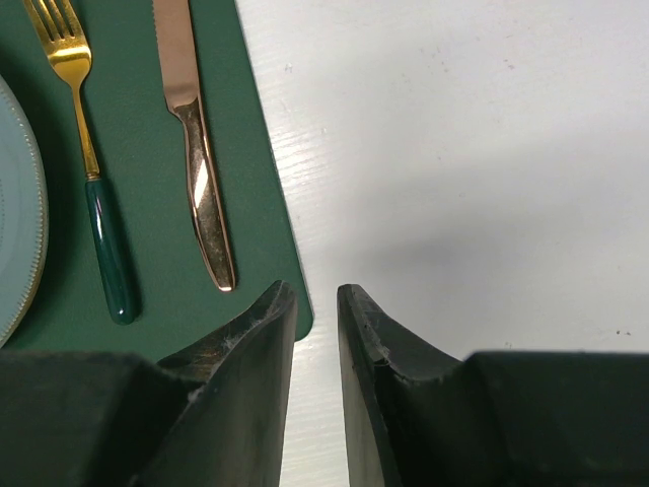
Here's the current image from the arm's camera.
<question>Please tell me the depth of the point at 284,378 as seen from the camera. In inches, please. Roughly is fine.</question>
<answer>Maybe 5 in.</answer>
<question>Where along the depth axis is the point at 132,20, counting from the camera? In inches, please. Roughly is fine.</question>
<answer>It's roughly 8 in from the lens.</answer>
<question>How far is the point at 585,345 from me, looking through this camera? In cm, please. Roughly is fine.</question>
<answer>It's roughly 22 cm from the lens.</answer>
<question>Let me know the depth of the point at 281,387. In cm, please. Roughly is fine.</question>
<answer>I'd estimate 11 cm.</answer>
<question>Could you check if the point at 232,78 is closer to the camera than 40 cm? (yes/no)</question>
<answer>yes</answer>
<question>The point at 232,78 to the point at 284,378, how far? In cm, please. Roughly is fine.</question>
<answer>Somewhere around 16 cm.</answer>
